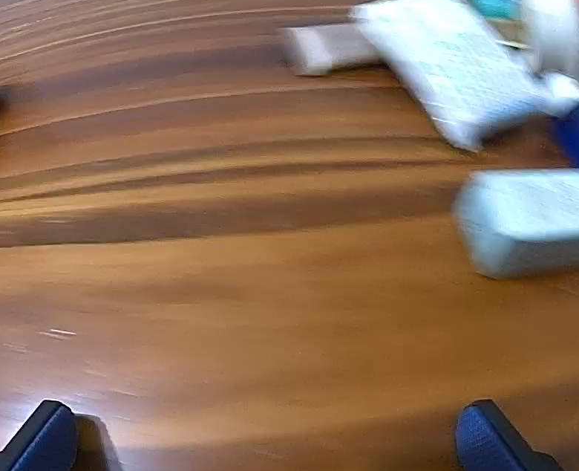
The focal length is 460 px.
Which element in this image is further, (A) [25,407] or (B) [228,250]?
(B) [228,250]

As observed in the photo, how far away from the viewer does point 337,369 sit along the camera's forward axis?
11.9cm

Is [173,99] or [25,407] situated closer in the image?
[25,407]

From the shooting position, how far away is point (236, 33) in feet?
0.68

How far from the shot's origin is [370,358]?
0.397ft

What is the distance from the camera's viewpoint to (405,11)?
17.6 centimetres

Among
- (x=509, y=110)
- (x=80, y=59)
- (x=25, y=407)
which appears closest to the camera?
(x=25, y=407)

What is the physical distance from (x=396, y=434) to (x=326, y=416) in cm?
1.9

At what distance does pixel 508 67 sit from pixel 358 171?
0.09 meters

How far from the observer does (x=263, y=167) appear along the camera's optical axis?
157 millimetres

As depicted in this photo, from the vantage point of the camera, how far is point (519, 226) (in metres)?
0.12

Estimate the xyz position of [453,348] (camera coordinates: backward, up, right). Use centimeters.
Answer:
(-12.4, -3.2, 4.8)

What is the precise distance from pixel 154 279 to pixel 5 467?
7.2 centimetres

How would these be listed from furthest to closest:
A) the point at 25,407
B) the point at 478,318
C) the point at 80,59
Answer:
the point at 80,59 > the point at 478,318 > the point at 25,407

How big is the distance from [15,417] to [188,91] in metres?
0.14

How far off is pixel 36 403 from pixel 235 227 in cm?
8.1

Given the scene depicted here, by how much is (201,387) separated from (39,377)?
0.05 m

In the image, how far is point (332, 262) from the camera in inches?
5.41

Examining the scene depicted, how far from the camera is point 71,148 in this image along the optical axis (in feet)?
0.53

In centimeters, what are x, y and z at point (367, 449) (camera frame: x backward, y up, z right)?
(-10.7, -5.4, 2.1)

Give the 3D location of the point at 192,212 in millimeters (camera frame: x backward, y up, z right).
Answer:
(-146, 8, -31)

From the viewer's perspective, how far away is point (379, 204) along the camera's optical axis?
5.93 inches

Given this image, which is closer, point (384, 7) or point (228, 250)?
point (228, 250)
